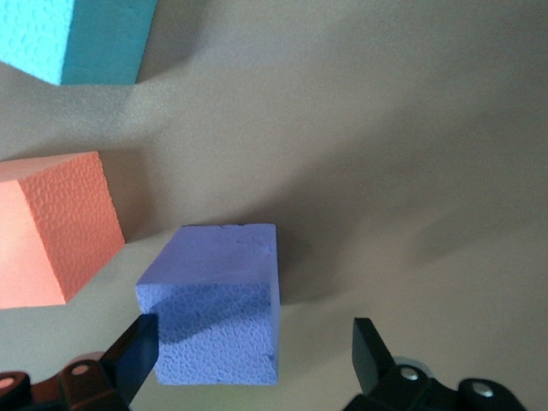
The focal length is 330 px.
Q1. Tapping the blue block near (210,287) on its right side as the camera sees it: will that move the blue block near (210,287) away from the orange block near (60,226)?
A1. no

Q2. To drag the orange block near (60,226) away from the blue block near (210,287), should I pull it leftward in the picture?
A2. yes

